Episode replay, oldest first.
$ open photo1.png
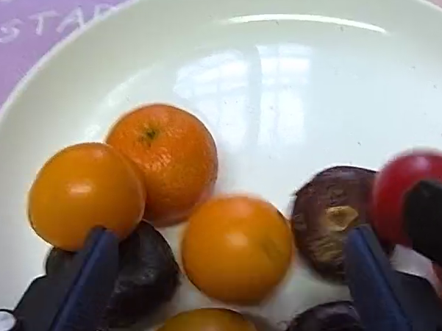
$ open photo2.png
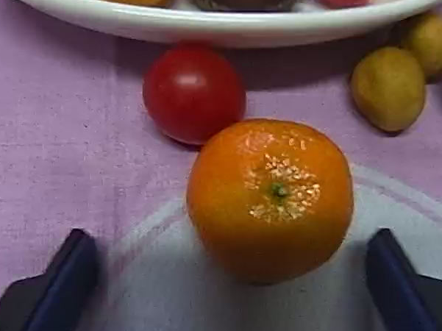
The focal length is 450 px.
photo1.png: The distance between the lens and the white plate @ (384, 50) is 231 mm.
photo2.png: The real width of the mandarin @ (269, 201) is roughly 42 mm.
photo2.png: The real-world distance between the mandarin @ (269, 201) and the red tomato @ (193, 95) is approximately 39 mm.
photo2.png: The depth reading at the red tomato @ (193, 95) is 124 mm.
